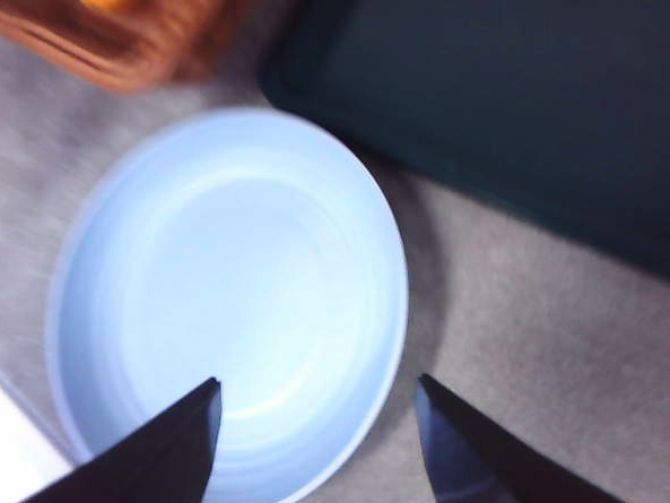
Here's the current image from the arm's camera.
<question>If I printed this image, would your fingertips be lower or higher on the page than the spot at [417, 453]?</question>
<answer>higher</answer>
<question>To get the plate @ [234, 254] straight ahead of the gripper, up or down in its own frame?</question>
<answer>down</answer>
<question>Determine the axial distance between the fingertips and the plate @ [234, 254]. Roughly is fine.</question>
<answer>~16 cm</answer>
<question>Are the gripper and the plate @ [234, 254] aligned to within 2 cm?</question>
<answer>no</answer>
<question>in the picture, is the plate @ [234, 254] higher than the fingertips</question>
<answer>yes</answer>
